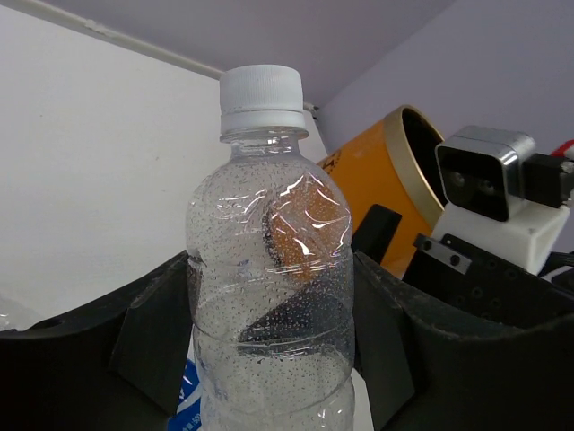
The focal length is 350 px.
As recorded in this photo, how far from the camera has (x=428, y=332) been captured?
2.69 inches

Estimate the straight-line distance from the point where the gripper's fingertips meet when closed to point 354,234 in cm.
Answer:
8.9

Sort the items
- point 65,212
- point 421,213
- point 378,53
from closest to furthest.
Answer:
point 65,212 → point 421,213 → point 378,53

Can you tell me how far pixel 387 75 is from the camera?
816 mm

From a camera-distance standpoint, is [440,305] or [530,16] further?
[530,16]

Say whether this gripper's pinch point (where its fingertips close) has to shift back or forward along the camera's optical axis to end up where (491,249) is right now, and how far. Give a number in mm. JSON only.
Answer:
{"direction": "forward", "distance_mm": 33}

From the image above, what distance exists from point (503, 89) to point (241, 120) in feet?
2.360

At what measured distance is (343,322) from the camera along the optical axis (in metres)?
0.127

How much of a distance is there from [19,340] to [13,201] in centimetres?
36.6

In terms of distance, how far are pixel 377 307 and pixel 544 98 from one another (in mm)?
708

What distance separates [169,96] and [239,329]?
51.8cm

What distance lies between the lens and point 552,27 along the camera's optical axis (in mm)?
608

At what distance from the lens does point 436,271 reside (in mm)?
202

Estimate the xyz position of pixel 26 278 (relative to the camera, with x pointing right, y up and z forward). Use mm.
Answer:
(-239, -53, 315)

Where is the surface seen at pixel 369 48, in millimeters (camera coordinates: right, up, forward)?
(177, 383, 775)

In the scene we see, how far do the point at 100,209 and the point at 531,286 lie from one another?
0.399 meters

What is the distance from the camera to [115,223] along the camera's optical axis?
0.397 metres

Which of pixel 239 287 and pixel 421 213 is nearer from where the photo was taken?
pixel 239 287

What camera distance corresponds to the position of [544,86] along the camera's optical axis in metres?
0.615

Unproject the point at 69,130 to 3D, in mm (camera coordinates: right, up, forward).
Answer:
(-256, 105, 404)

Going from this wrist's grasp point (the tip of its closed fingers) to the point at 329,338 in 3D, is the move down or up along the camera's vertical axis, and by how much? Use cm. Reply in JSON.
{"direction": "down", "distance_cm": 2.5}

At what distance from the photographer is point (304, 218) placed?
0.115m

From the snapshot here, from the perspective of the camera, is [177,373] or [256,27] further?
[256,27]

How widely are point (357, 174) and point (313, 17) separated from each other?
36.9 centimetres

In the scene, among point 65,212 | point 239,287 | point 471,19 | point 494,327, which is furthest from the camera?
point 471,19

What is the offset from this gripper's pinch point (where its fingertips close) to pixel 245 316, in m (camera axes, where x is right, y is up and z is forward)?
(-0.009, -0.015, -0.036)

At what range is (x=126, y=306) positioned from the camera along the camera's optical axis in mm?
88
